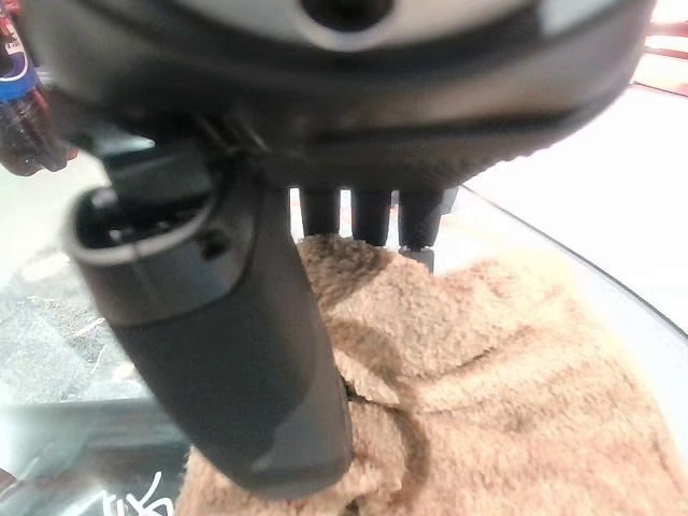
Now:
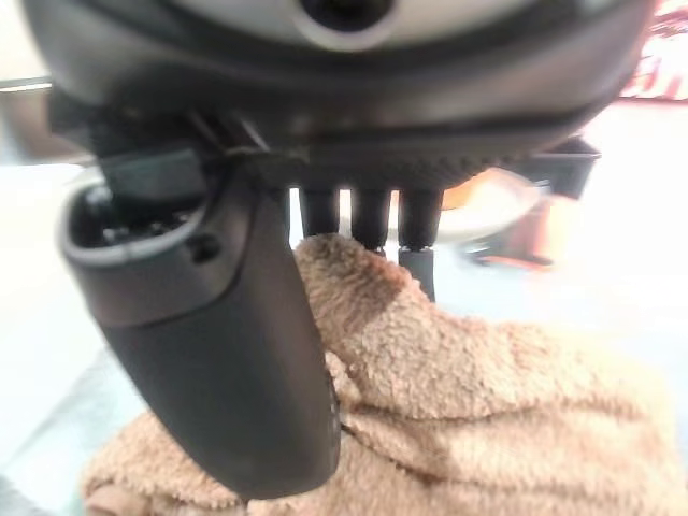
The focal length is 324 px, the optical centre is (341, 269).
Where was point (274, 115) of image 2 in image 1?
on the gripper
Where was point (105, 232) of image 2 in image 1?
on the gripper
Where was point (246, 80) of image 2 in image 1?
on the gripper
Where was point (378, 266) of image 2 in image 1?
moved
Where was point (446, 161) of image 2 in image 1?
on the gripper
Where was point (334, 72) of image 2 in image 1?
on the gripper
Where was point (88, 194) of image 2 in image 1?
on the gripper
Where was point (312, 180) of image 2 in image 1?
on the gripper
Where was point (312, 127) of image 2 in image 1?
on the gripper
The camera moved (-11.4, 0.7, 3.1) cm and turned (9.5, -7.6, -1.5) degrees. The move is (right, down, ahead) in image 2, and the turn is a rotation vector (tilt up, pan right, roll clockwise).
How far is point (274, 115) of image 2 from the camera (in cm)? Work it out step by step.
In image 1: it moves with the camera, so can't triangulate
Depth ≈ 4.8 cm
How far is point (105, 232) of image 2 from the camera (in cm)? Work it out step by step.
In image 1: it moves with the camera, so can't triangulate
Depth ≈ 5.1 cm
